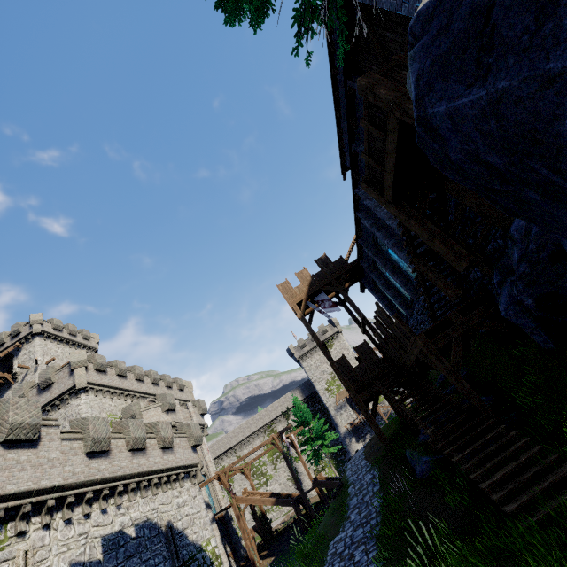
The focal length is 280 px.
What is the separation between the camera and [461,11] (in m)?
2.12

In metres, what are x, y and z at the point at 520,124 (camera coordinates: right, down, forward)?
(1.77, -1.19, 2.12)

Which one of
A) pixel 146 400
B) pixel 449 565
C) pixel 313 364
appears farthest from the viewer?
pixel 313 364

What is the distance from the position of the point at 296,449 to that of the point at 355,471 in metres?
17.6

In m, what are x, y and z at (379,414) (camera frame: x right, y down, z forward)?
(16.20, 22.02, 47.78)

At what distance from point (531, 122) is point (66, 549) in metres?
19.3

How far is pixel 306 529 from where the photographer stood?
24.6m

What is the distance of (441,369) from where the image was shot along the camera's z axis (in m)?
9.86

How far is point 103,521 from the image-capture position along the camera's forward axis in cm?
1399

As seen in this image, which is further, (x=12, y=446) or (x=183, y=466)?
(x=183, y=466)

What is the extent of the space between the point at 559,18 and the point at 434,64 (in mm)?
940

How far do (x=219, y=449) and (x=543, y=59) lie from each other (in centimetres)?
6367

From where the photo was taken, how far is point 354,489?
13883 millimetres

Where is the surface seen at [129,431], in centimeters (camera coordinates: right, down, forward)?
(-958, 919, 1767)

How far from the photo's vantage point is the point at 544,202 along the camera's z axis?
279cm

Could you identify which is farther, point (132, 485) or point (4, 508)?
point (132, 485)

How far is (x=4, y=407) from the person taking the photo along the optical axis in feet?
40.3

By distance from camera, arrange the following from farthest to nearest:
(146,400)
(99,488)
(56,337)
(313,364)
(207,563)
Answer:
(313,364), (56,337), (146,400), (207,563), (99,488)

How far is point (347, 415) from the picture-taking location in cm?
4891

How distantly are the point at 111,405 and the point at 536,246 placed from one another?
117 ft

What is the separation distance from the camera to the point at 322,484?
2583cm

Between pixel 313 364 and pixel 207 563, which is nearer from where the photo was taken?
pixel 207 563

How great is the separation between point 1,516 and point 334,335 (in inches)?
1950
